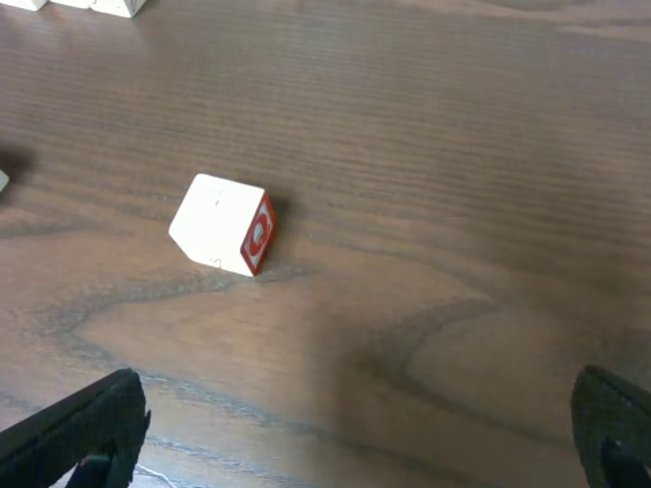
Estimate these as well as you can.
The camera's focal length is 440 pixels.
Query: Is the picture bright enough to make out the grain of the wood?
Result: Yes, the lighting is good enough for the wood grain to show clearly.
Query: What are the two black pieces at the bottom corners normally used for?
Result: They look like gripper fingers, which are used for grasping and holding things.
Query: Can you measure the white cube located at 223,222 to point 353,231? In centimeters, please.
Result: Roughly 6.0 centimetres.
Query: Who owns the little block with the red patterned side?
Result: The photo can't tell us who owns it.
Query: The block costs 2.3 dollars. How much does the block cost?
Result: 2.3 dollars
